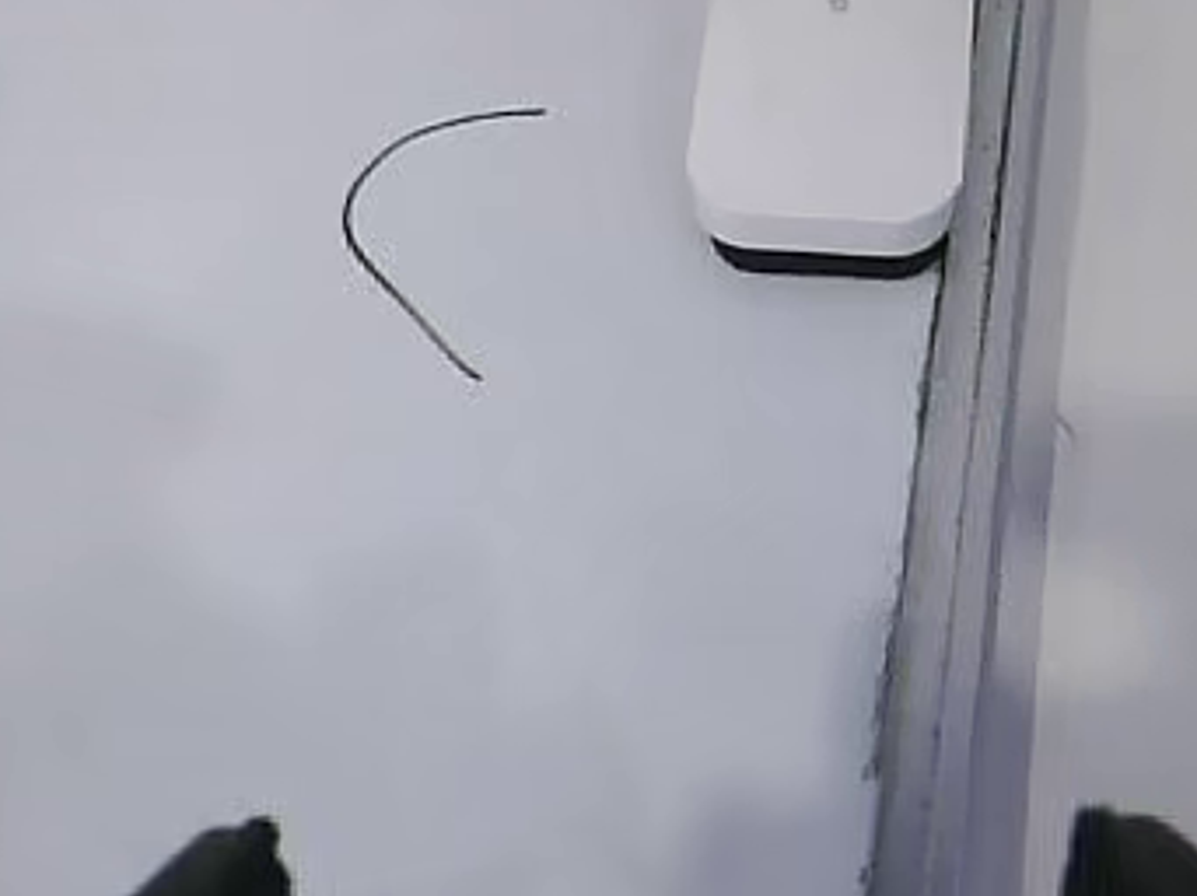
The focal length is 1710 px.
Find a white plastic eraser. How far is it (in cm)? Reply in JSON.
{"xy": [838, 50], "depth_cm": 40.9}
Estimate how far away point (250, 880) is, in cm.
10.5
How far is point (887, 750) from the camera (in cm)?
33.3
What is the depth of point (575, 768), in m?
0.34
